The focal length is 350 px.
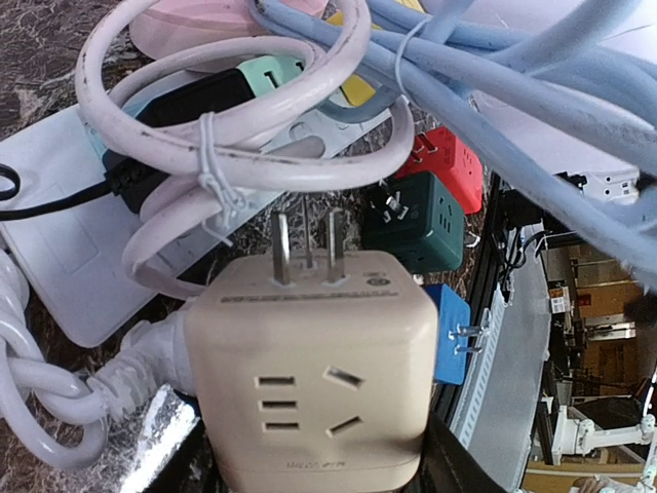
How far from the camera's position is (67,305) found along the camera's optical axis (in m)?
0.12

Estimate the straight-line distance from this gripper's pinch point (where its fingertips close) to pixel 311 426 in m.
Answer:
0.03

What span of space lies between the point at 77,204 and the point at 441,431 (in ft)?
0.50

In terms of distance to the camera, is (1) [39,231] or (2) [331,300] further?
(1) [39,231]

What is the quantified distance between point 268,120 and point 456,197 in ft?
0.80

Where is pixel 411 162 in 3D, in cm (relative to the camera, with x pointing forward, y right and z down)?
(29.2, 7.9, -7.3)

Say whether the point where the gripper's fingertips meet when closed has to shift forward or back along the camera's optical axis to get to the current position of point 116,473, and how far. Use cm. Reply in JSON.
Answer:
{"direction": "forward", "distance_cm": 2.2}

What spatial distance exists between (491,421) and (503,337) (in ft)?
0.42

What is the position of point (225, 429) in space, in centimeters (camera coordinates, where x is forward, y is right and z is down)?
(7.1, -2.1, 4.1)

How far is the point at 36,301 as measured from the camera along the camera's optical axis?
10.7cm

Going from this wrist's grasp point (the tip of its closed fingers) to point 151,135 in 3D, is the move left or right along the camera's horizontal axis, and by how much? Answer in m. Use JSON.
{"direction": "left", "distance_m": 0.037}

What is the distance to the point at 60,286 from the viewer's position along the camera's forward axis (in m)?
0.12

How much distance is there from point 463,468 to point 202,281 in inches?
5.40

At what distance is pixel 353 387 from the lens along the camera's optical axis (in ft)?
0.22

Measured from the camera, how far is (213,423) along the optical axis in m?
0.07

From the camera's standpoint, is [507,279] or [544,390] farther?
[544,390]

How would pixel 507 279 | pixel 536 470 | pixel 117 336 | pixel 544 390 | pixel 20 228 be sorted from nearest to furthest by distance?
1. pixel 20 228
2. pixel 117 336
3. pixel 507 279
4. pixel 544 390
5. pixel 536 470

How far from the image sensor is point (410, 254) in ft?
0.77

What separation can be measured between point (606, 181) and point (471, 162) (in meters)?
0.27

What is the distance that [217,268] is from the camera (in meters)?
0.17

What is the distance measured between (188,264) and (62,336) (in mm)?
68

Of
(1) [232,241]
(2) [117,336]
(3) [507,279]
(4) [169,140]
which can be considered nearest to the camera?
(4) [169,140]

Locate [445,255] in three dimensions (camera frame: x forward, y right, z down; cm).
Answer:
(23.0, 8.5, 0.5)

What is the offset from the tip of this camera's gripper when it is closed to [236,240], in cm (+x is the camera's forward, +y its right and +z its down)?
(8.8, -4.6, -5.8)

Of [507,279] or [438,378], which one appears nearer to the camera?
[438,378]

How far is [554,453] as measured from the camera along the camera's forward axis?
0.73 m

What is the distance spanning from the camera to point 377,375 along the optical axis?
6.7 cm
